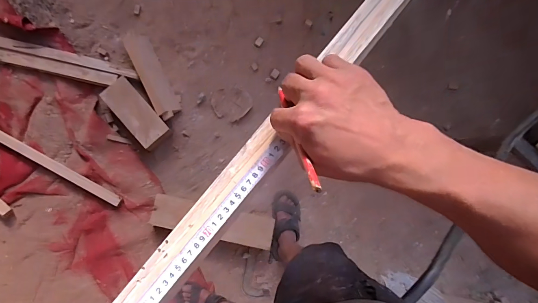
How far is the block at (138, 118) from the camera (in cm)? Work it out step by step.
Edges: (109, 85), (158, 141)
True span ≈ 28.2 cm
Span in pixels = √((158 − 109)² + (141 − 85)²) = 74 px
Focal length ≈ 320 px
Depth = focal length × true span ÷ span in pixels = 320 × 28.2 ÷ 74 = 121.9 cm
